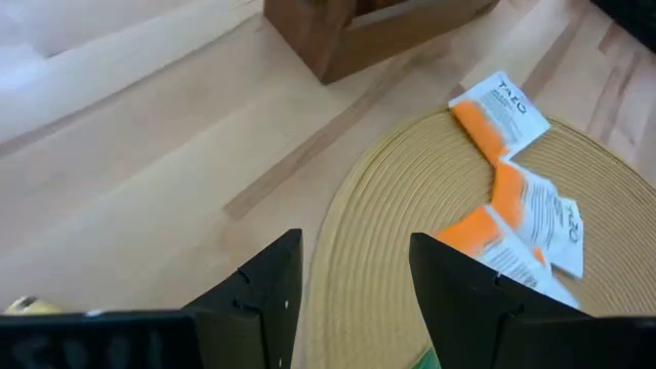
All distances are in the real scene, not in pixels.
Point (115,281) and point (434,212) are 0.183 m apart.
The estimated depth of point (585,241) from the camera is 0.250 m.
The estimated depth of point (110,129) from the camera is 0.181 m.
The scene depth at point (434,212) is 0.220 m.
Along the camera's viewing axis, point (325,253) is 0.187 m out.
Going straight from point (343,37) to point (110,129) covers 0.147 m.
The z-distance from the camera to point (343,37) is 0.210 m.
